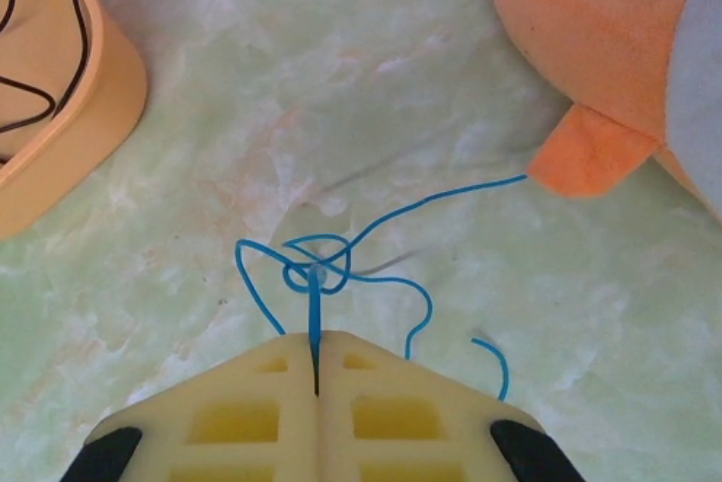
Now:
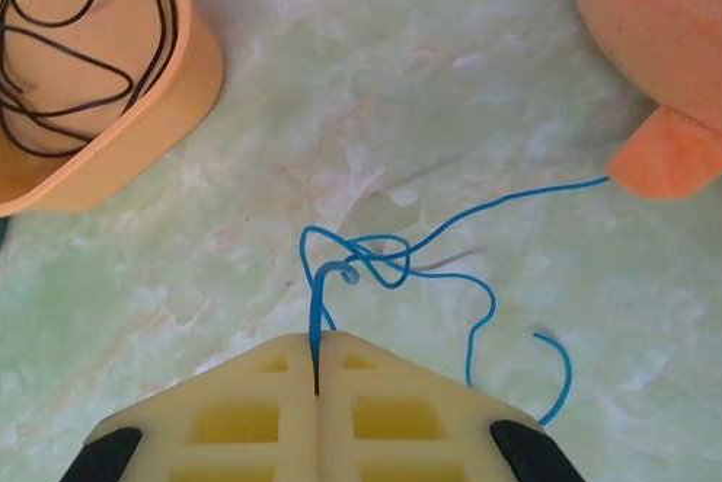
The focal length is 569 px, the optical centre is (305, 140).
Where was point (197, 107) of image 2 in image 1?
[119, 124]
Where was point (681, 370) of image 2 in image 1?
[609, 365]
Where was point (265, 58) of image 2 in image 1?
[190, 71]
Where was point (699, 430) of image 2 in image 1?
[627, 423]
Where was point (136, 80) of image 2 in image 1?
[57, 99]
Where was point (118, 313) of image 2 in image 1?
[46, 343]
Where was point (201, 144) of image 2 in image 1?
[128, 162]
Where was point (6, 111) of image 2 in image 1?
out of view
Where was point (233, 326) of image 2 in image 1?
[165, 350]
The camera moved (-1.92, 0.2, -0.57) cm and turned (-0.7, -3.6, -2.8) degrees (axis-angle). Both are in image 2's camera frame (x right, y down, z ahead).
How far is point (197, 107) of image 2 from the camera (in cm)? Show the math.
Same point in image 1: (119, 124)
Lens distortion: small
Corrected for the turn = (119, 124) rotated by (0.7, 3.6, 2.8) degrees = (159, 109)
Shift in x = 159 − 197 = -38 px
Pixels from centre = 159 − 305 = -146 px
Depth = (focal length × move right − pixels from centre × move ahead) / shift = (569 × (-1.92) − (-146) × (-0.57)) / (-38) = (-1092.48 − 83.22) / (-38) = -1175.7 / (-38) = 30.9 cm
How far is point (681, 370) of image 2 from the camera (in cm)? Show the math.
Same point in image 1: (609, 365)
Lens distortion: small
Corrected for the turn = (609, 365) rotated by (0.7, 3.6, 2.8) degrees = (643, 381)
Shift in x = 643 − 681 = -38 px
Pixels from centre = 643 − 305 = 338 px
Depth = (focal length × move right − pixels from centre × move ahead) / shift = (569 × (-1.92) − 338 × (-0.57)) / (-38) = (-1092.48 − (-192.66)) / (-38) = -899.82 / (-38) = 23.7 cm
